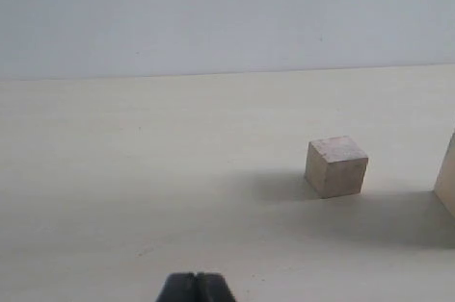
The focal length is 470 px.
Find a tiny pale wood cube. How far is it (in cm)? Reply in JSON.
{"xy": [336, 163], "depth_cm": 41.6}
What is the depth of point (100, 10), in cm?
60.7
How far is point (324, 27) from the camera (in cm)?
64.5
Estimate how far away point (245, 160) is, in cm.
49.0
